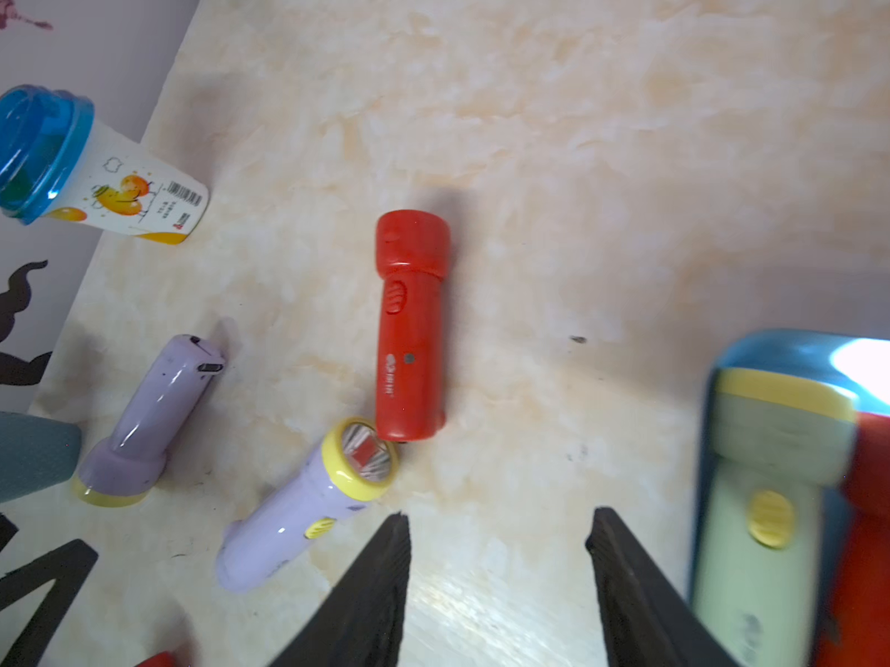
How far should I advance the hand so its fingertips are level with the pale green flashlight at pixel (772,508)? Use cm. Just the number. 3.0
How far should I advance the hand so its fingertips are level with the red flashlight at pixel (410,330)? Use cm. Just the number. 12.6
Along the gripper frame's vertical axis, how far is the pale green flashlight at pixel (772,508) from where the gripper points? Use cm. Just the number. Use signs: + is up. -2.9
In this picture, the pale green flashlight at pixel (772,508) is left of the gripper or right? right
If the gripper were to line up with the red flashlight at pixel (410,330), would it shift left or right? left
